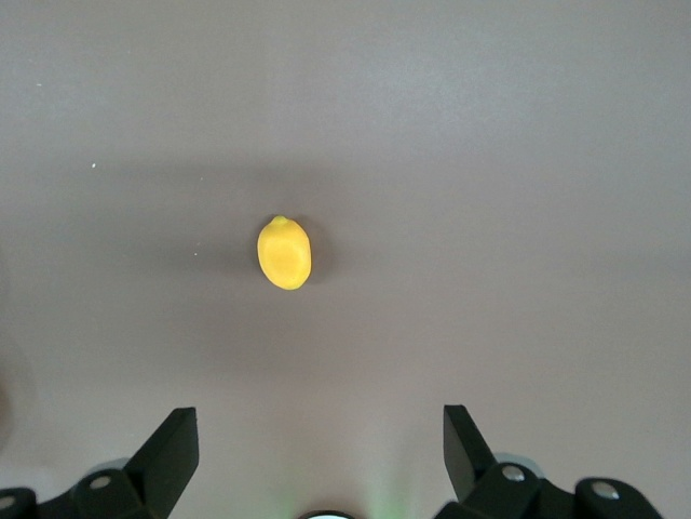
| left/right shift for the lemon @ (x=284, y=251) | 60 mm left |
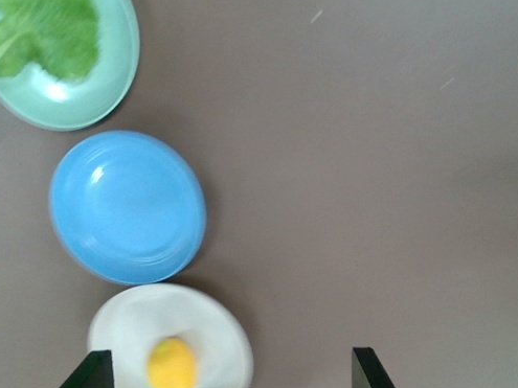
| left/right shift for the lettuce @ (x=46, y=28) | 215 mm left |
